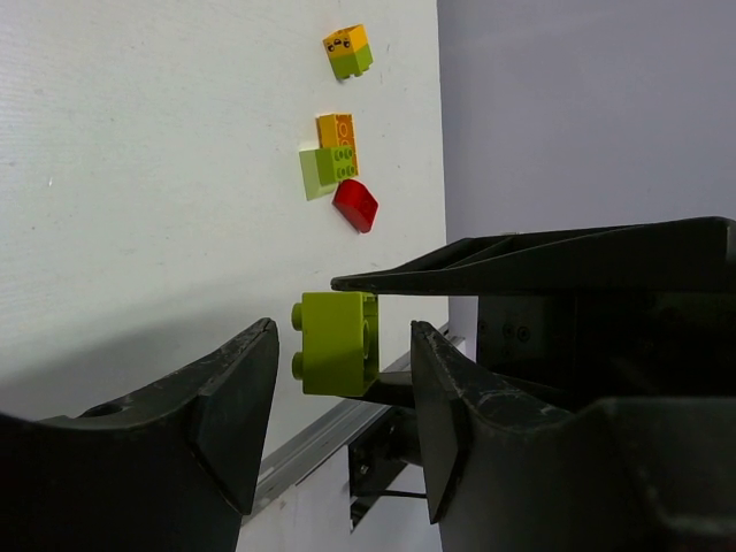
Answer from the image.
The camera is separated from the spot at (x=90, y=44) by 0.268 meters.
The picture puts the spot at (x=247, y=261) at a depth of 0.384 meters.
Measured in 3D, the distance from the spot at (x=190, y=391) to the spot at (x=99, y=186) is 0.243 meters.
